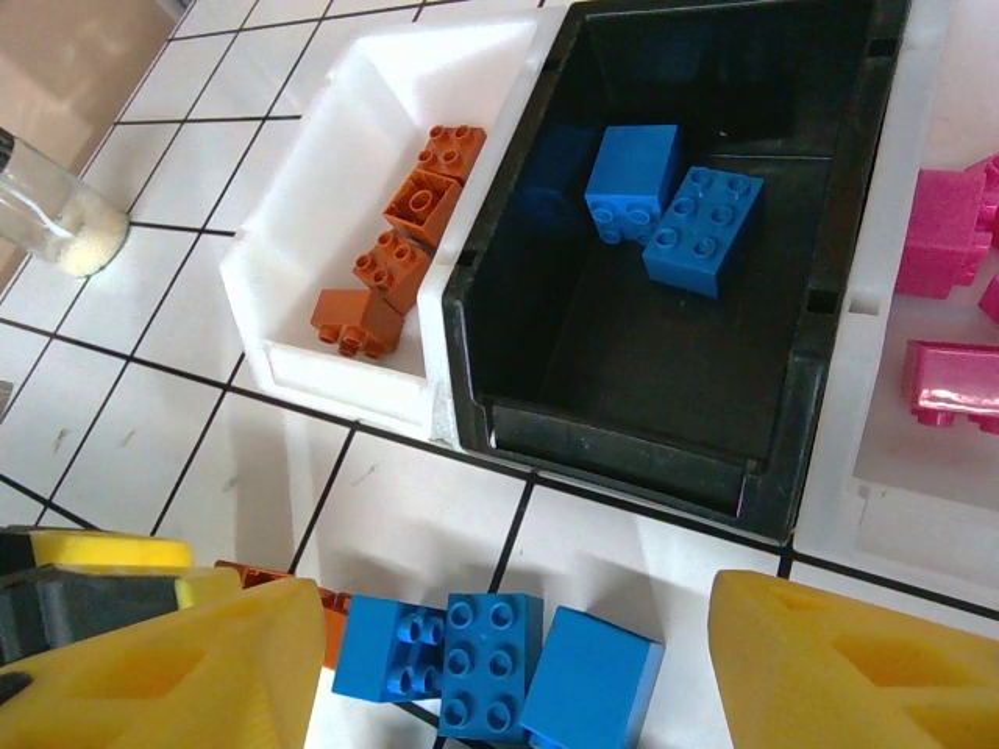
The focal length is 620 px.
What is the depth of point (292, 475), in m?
0.309
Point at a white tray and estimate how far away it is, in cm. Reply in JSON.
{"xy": [408, 78], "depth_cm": 31.2}
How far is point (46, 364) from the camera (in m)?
0.438
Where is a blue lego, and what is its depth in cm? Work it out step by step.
Location: (712, 209)
Edge pixels: (674, 286), (729, 173)
Span in the image = sqrt((729 - 674)^2 + (286 - 173)^2) = 126 px
Real span ≈ 5.0 cm
Depth = focal length * real span / span in the image = 620 * 5.0 / 126 = 24.6 cm
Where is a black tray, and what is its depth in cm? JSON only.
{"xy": [612, 378], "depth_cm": 25.8}
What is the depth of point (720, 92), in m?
0.246
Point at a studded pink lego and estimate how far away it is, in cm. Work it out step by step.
Location: (948, 378)
Edge pixels: (948, 426), (955, 344)
Span in the image = sqrt((955 - 948)^2 + (426 - 344)^2) = 82 px
Real span ≈ 2.5 cm
Depth = focal length * real span / span in the image = 620 * 2.5 / 82 = 18.9 cm
